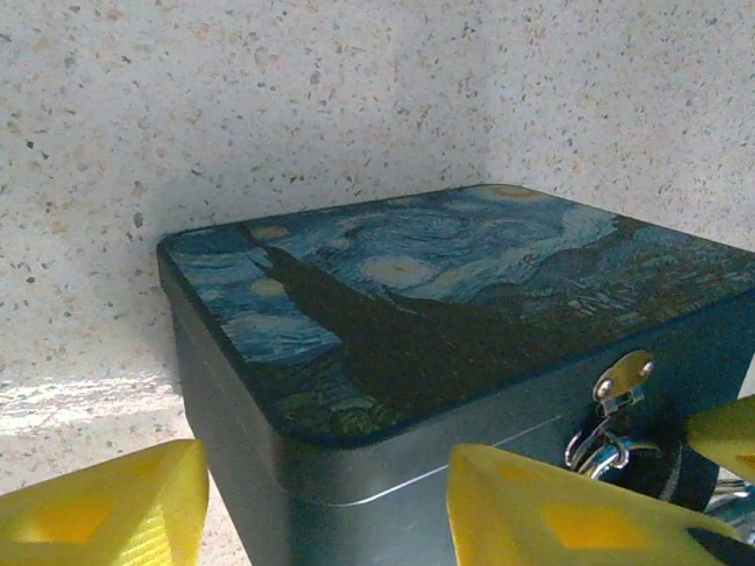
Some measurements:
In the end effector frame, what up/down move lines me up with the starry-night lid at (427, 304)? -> The starry-night lid at (427, 304) is 0.2 cm up.
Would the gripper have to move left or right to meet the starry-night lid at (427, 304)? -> From what I can see, right.
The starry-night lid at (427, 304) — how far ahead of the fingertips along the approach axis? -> Roughly 5.5 cm.
